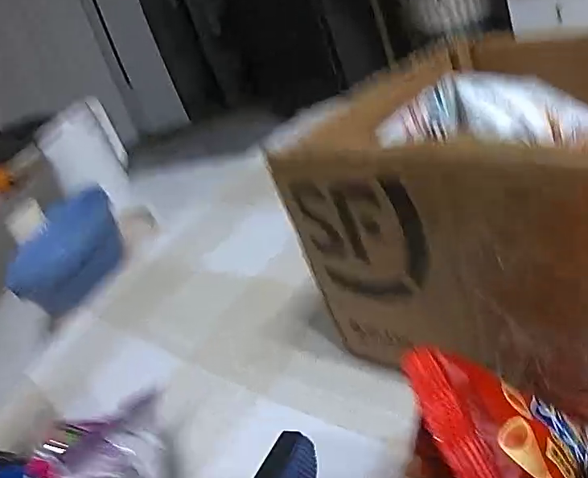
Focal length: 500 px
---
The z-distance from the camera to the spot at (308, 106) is 264.7 centimetres.
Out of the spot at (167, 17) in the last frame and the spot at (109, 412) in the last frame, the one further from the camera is the spot at (167, 17) in the last frame.
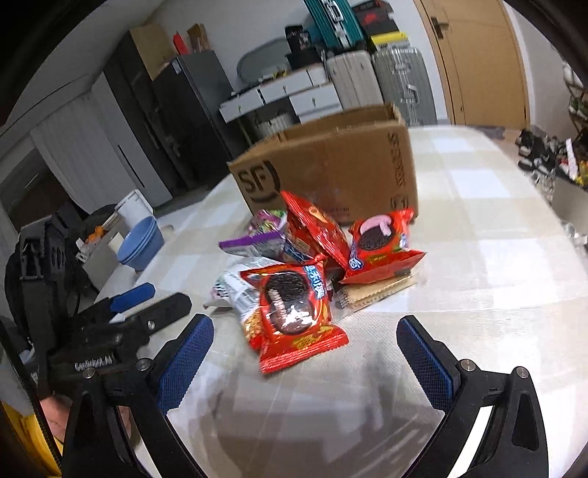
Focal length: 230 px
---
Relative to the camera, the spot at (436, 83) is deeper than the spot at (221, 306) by 118.3 centimetres.
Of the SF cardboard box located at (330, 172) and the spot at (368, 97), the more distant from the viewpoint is the spot at (368, 97).
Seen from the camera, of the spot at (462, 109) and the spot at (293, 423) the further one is the spot at (462, 109).
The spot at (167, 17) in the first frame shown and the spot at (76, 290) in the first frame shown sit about 285.2 centimetres from each other.
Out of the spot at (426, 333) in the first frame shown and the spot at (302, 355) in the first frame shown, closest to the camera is the spot at (426, 333) in the first frame shown.
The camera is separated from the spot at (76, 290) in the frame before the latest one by 60.1 centimetres.
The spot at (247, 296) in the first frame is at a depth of 34.6 centimetres.
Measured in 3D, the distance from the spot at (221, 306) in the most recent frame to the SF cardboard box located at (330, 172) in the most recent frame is 18.9 centimetres.
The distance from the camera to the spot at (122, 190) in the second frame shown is 277.2 centimetres.
